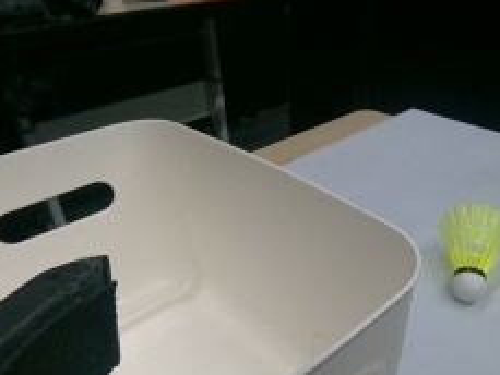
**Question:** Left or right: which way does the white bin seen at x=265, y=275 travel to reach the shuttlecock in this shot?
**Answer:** Right

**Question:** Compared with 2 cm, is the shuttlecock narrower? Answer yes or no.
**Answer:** No

